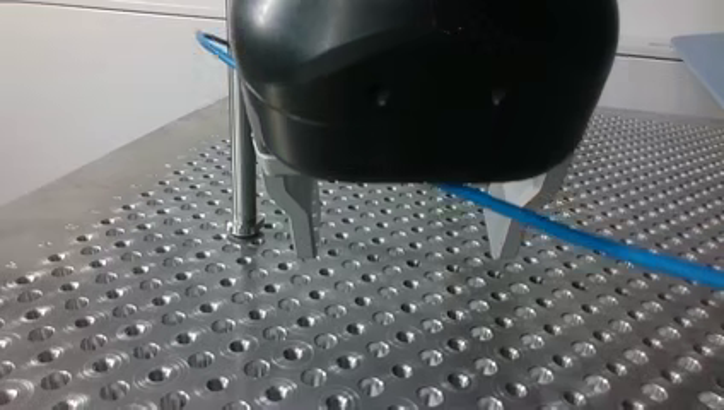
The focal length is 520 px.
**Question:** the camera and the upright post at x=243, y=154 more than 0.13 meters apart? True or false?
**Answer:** True

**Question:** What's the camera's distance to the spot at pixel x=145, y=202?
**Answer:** 0.298 meters

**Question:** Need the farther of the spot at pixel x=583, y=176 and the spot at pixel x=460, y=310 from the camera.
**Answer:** The spot at pixel x=583, y=176

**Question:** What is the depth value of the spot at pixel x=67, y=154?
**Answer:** 1.348 meters

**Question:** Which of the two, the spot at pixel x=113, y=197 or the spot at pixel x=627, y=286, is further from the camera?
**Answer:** The spot at pixel x=113, y=197

